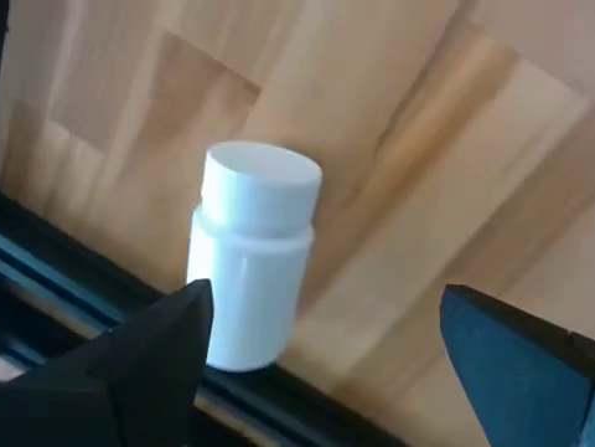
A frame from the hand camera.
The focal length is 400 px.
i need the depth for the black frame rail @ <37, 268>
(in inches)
~6.6 in
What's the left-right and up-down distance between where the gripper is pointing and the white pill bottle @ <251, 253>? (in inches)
Left 0.8 in, then up 0.3 in
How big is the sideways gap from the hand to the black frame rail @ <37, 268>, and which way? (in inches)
Left 4.6 in
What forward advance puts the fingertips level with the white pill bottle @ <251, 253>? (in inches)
~0.5 in
